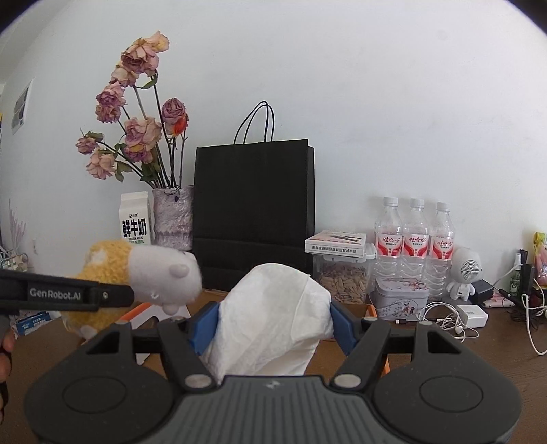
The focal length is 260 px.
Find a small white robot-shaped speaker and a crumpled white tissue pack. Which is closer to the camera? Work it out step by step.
Small white robot-shaped speaker: pixel (466, 273), depth ≈ 43.2 cm
Crumpled white tissue pack: pixel (273, 314), depth ≈ 12.3 cm
Compare the depths: 12.3 < 43.2
Closer: crumpled white tissue pack
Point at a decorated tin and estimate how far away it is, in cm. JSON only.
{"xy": [400, 297], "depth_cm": 41.9}
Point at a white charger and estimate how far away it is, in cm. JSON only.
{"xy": [474, 314], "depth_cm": 35.9}
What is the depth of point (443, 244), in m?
0.45
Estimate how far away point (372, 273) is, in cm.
49.9
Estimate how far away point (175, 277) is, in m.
0.19
